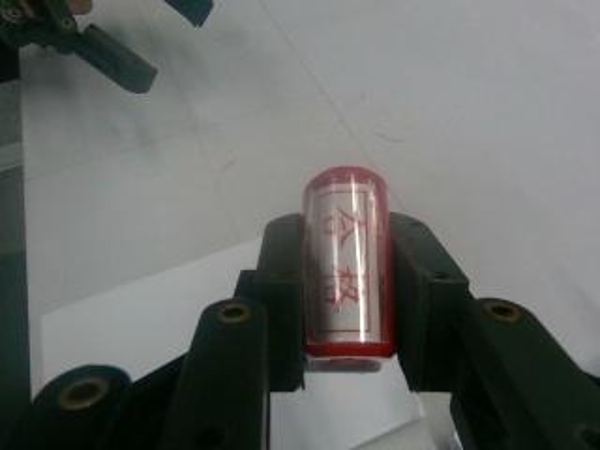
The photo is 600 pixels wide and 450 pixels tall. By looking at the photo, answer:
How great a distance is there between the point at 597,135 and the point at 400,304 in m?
0.25

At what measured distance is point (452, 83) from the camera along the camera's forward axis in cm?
28.7

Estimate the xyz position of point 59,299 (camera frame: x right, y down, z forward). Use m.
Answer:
(-0.119, 0.037, 0.203)

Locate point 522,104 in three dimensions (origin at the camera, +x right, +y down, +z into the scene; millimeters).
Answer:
(151, -82, 272)

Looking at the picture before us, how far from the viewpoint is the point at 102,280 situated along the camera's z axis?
0.21 m

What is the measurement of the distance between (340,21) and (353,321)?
31.3 cm

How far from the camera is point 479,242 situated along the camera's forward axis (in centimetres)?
21.3

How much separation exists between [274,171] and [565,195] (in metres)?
0.17

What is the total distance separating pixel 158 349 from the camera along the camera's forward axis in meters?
0.18

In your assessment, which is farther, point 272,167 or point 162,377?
point 272,167

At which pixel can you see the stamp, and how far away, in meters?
(347,269), 0.088 meters

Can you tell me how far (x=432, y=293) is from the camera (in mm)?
74

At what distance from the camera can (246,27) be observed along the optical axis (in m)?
0.33

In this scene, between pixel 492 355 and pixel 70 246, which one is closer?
pixel 492 355

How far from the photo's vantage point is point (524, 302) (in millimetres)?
194

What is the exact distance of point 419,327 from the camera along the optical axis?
7.6cm

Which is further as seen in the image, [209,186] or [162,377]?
[209,186]

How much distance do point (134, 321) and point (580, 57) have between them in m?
0.35
